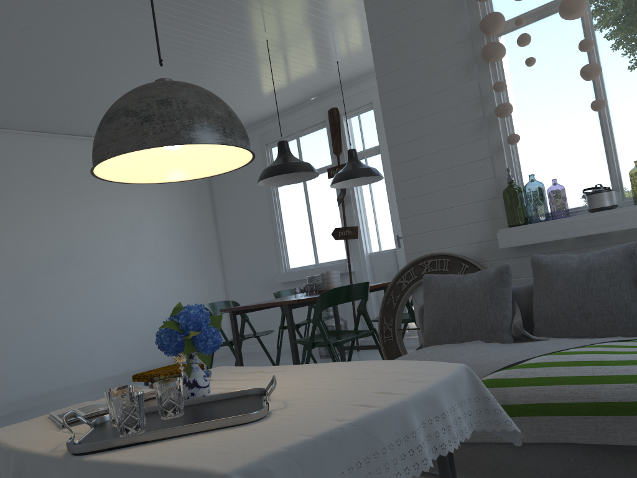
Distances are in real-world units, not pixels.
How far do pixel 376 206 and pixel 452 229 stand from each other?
3.39m

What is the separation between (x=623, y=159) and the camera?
349cm

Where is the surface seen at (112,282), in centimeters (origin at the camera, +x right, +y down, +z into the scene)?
(-305, 49, 816)

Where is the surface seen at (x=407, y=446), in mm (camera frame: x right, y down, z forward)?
(251, 559, 1561)

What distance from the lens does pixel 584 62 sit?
3.60 meters

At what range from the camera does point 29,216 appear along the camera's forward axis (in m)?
7.42

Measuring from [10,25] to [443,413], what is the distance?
5022mm

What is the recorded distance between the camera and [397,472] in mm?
1524

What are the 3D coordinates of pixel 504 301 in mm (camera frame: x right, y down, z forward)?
(1133, 320, 3366)

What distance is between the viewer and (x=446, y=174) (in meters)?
4.22

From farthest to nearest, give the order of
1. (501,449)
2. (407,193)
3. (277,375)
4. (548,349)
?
(407,193) → (548,349) → (501,449) → (277,375)

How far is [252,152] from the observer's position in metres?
2.05

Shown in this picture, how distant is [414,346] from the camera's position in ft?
23.1

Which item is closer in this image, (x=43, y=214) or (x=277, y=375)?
(x=277, y=375)

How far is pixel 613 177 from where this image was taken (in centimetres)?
352

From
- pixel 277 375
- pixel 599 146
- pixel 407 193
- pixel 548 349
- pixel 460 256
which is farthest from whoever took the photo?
pixel 407 193

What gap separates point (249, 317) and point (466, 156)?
5997 millimetres

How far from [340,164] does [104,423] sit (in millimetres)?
6337

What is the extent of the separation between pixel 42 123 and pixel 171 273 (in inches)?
115

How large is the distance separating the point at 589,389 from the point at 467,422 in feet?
2.44

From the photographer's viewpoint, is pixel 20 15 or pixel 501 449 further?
pixel 20 15

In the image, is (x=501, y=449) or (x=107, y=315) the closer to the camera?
(x=501, y=449)

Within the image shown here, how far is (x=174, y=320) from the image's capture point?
197 centimetres
